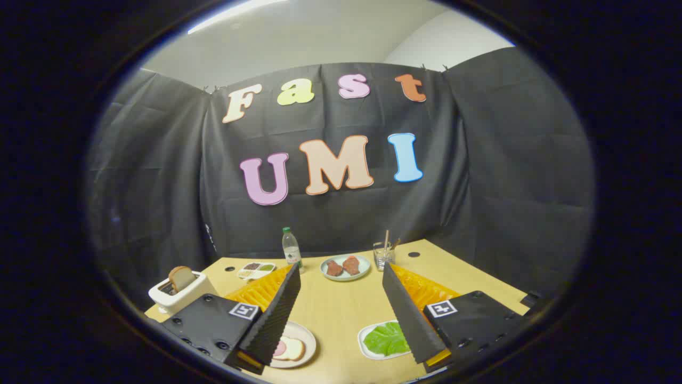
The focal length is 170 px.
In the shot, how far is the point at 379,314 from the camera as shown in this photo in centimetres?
39.0

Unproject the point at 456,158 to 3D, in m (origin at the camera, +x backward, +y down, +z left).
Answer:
(-0.890, -0.282, -0.679)

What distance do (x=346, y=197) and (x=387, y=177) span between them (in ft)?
0.865

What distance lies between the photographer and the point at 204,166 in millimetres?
834

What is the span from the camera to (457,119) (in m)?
0.847

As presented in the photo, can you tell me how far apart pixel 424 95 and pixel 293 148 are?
95.9cm

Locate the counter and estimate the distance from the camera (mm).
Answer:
[341, 309], 435 mm

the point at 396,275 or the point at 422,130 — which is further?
the point at 422,130

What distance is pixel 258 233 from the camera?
3.062 ft

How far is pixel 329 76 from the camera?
886mm

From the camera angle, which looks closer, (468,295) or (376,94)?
(468,295)

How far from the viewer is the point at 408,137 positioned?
0.931m

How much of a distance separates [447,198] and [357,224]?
57.3cm

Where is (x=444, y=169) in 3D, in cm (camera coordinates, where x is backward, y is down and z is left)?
(-89.6, -19.5, -57.7)

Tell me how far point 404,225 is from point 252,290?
0.966 metres

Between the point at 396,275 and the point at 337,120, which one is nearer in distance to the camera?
the point at 396,275

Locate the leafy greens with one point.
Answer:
[388, 338]

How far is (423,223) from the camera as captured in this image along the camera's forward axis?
95.2cm

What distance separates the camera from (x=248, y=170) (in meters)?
0.908
